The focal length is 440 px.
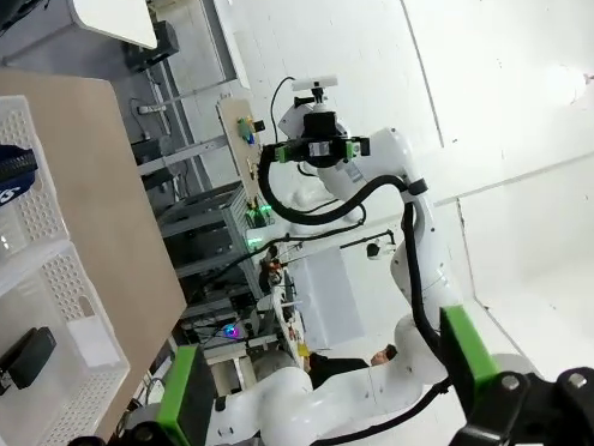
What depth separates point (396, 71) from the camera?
3591mm

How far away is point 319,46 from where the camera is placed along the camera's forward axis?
11.769 ft

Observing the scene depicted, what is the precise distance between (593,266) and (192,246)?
3.74 metres

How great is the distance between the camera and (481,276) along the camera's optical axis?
4.01 m

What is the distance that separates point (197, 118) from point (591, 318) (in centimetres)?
385.2

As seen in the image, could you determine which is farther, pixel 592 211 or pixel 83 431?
pixel 592 211

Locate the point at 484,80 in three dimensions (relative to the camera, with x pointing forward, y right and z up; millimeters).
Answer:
(3536, 1688, 1276)

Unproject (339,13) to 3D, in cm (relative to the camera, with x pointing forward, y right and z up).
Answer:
(350.2, 36.6, 183.2)

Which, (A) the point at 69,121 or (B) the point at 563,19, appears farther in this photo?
(B) the point at 563,19

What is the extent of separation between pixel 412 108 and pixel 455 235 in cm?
124.9

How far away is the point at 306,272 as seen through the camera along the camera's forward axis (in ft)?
7.71

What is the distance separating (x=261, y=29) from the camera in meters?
3.59

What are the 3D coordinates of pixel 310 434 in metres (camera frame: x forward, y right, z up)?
(0.840, 0.027, -0.444)

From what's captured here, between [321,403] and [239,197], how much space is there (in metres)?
1.86

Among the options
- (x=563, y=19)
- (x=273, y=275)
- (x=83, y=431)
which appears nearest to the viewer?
(x=83, y=431)

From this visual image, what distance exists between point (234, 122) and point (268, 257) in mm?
795

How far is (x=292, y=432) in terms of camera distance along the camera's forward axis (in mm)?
832

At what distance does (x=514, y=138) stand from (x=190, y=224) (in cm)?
301.1

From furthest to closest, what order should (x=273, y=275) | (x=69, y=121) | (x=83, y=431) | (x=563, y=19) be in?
(x=563, y=19) → (x=273, y=275) → (x=69, y=121) → (x=83, y=431)

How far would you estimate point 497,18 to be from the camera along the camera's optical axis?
3.38 meters

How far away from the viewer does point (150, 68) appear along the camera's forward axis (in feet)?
11.18

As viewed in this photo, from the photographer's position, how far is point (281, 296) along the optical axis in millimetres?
2524
